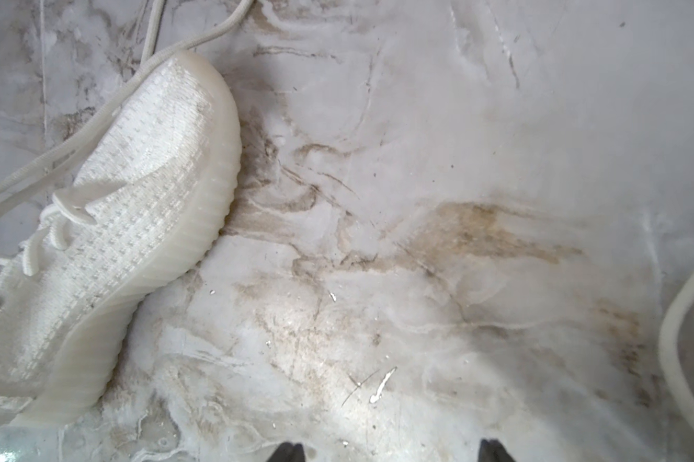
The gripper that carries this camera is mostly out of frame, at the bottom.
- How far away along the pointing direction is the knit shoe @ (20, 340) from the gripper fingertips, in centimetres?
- Still 7.6 centimetres.
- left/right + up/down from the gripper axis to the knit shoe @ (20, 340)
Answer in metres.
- Move 0.187 metres left and 0.025 metres down.
